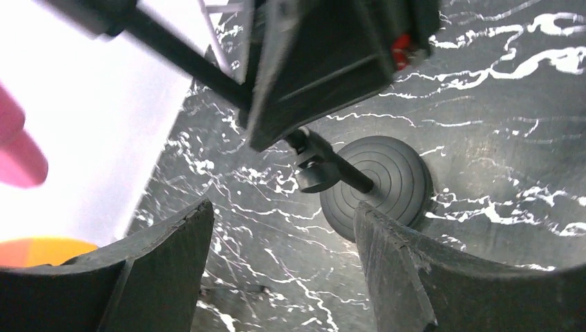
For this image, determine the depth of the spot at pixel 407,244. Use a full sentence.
Looking through the camera, the spot at pixel 407,244 is about 8.7 cm away.
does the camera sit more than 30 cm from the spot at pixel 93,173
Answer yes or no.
Yes.
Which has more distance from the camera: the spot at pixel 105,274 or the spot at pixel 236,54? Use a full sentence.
Comparing how far the spot at pixel 236,54 and the spot at pixel 105,274 are from the camera, the farther is the spot at pixel 236,54.
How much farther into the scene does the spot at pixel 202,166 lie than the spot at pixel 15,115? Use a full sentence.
Subtracting the depth of the spot at pixel 15,115 from that of the spot at pixel 202,166 gives 39.8 cm.
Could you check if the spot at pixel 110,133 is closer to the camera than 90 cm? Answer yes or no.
Yes.
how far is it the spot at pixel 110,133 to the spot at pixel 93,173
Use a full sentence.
The Euclidean distance from the spot at pixel 110,133 to the spot at pixel 93,173 measures 8.4 cm.
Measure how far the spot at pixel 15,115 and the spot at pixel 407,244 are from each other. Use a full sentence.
distance from the spot at pixel 15,115 to the spot at pixel 407,244 is roughly 15.6 cm
